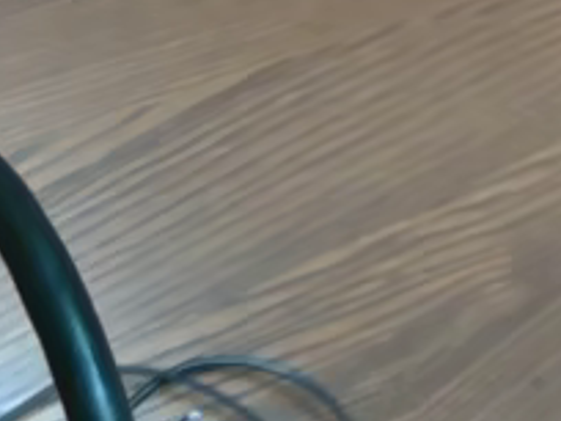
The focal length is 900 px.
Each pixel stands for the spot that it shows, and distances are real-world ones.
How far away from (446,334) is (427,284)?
0.029 m

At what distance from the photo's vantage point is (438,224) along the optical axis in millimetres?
538

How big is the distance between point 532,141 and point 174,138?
0.241m

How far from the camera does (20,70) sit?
0.477 metres

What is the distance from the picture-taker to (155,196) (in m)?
0.473

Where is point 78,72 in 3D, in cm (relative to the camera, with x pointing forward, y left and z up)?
(49.0, 11.4, 7.7)

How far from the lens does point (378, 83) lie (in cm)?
57.0

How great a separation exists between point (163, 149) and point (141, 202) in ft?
0.120

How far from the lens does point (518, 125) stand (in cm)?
59.9

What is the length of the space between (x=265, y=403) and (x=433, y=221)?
0.518 feet

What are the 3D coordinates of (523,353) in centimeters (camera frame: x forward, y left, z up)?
(51.8, -13.1, -7.8)

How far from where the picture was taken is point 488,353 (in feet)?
1.671

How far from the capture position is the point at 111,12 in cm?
51.9

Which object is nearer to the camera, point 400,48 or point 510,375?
point 510,375

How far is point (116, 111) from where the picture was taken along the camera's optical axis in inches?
19.24

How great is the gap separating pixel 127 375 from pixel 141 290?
0.045m

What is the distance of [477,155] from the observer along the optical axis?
57.3 cm

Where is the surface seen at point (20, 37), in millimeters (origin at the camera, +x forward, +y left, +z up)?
(487, 147, 98)

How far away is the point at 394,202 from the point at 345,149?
4.2cm
